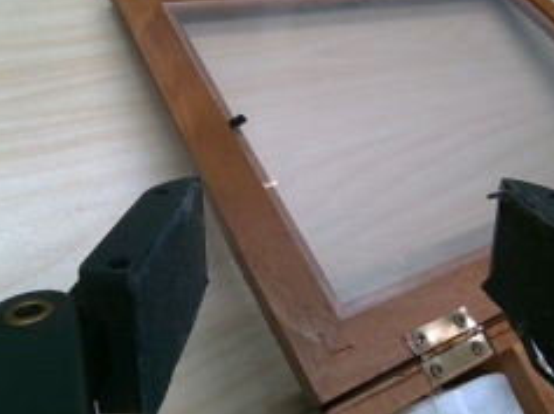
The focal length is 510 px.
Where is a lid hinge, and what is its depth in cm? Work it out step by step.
Location: (447, 342)
Opposite edges: (437, 322), (464, 370)
Size in the image = √((464 - 437)² + (370 - 322)²) = 55 px
Actual size ≈ 1.5 cm
Distance = focal length · actual size / size in the image = 510 · 1.5 / 55 = 13.9 cm
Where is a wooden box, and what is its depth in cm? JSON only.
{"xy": [375, 90], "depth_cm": 25.9}
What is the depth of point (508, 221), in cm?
9.3
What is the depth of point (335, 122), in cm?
23.9
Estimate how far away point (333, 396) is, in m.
0.128
